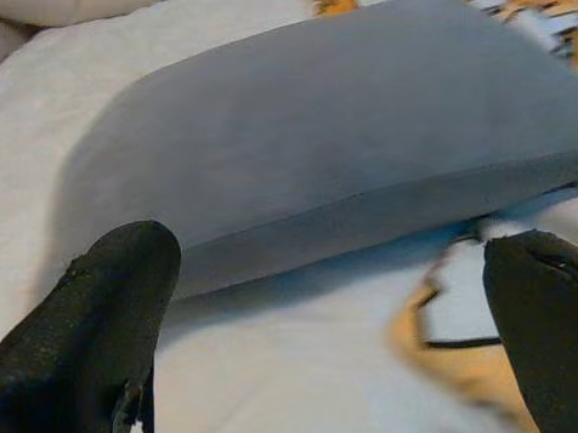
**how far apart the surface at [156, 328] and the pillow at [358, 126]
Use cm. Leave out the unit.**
22.4

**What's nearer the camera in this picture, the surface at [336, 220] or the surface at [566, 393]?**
surface at [566, 393]

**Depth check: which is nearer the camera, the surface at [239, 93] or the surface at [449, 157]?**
surface at [449, 157]

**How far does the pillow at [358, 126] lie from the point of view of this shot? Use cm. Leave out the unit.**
29.5

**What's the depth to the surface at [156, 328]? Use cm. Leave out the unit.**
9.3

